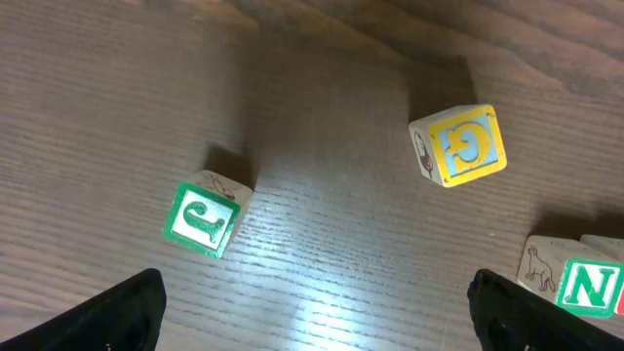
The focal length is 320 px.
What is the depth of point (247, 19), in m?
0.158
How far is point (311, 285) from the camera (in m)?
0.184
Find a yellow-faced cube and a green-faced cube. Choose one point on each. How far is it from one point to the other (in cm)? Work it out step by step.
Yellow-faced cube: pixel (455, 136), depth: about 13.8 cm
Green-faced cube: pixel (211, 201), depth: about 14.4 cm
Difference across the image: about 11.2 cm
Depth difference = 14.4 - 13.8 = 0.6 cm
Distance = sqrt(difference across the image^2 + depth difference^2) = sqrt(11.2^2 + 0.6^2) = 11.2 cm
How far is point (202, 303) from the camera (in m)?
0.186
